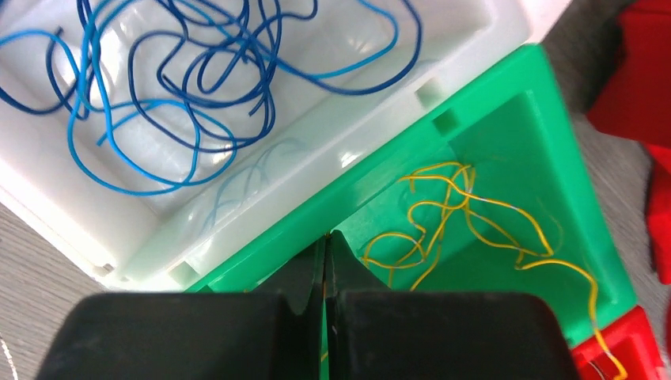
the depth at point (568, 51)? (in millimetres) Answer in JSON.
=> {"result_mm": 181}
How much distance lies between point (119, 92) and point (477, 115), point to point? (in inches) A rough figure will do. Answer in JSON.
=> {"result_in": 6}
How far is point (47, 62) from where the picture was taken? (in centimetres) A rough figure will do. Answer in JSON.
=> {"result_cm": 14}
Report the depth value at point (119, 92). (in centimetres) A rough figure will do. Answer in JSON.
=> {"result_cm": 15}
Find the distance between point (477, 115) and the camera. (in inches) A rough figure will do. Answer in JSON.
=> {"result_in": 4}
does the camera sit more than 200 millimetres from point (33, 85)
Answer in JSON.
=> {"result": false}
